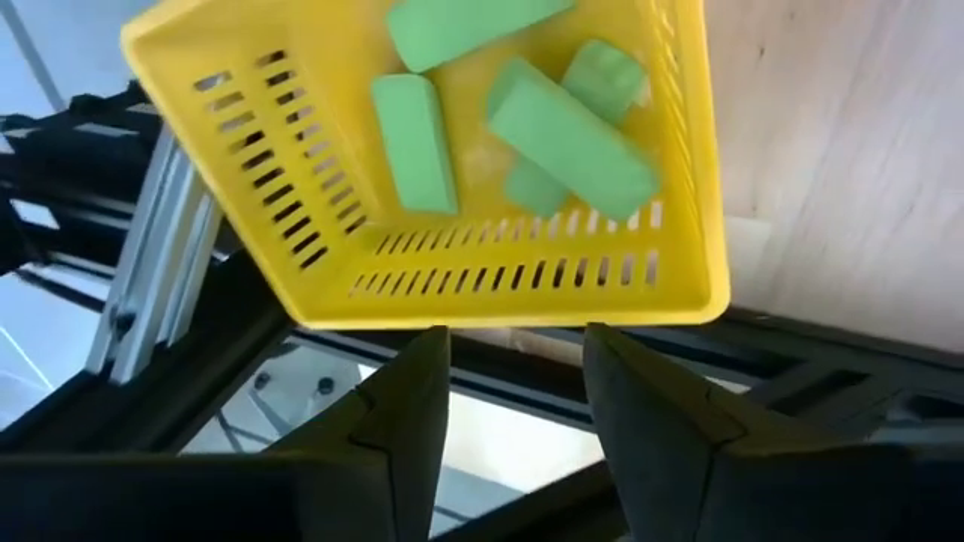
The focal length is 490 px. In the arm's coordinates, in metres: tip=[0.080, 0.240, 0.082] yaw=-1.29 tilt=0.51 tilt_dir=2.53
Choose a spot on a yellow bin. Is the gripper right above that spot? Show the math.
Yellow bin: pixel (452, 286)
Spot straight below the gripper: (599, 199)
Error right in the picture ≈ -0.041 m
Error up in the picture ≈ -0.032 m
Picture right, in the arm's axes = (cos(yaw), sin(yaw)) = (cos(-1.29), sin(-1.29)) = (0.277, -0.961)
Picture up, in the arm's axes = (-sin(yaw), cos(yaw)) = (0.961, 0.277)
Move = error right × picture right + error up × picture up = -0.041 × (0.277, -0.961) + (-0.032) × (0.961, 0.277) = (-0.042, 0.031) m
Goal = tip + move = (0.080, 0.240) + (-0.042, 0.031) = (0.038, 0.271) m
Length of the move = √((-0.042)² + 0.031²) = 0.052 m
Lined up (within 0.02 m)? 0.052 ≥ 0.02, so no
